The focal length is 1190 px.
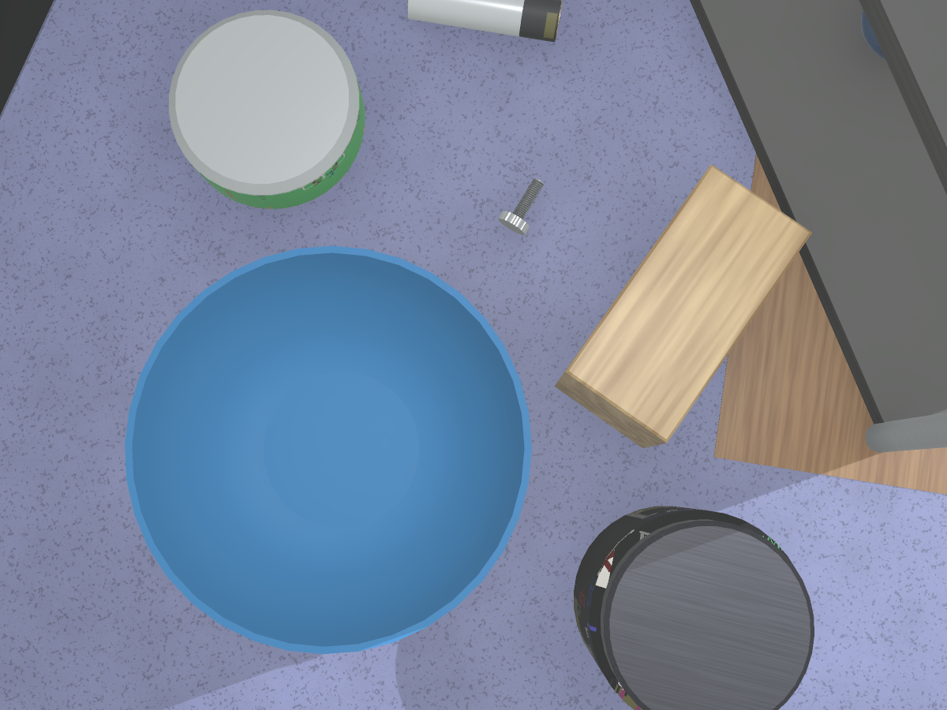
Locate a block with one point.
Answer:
(683, 309)

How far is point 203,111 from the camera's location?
20.67 inches

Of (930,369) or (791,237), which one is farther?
(930,369)

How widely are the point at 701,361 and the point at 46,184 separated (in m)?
0.31

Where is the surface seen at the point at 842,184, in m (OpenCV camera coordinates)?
(0.167, -0.078, 0.540)

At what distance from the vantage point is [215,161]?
522mm

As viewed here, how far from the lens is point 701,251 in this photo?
477 mm

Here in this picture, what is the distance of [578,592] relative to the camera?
50.6cm

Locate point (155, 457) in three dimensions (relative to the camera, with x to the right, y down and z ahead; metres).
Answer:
(-0.135, 0.044, 0.507)

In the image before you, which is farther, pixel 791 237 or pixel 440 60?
pixel 440 60

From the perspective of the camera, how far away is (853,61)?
54.6 cm

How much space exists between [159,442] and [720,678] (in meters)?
0.25

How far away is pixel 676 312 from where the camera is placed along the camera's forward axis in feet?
1.56

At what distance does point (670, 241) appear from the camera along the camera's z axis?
477 millimetres

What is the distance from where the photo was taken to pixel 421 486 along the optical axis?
1.761ft

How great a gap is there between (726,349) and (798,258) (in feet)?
0.34

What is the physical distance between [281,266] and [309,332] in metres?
0.04

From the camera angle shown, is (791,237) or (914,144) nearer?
(791,237)

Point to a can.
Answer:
(267, 109)
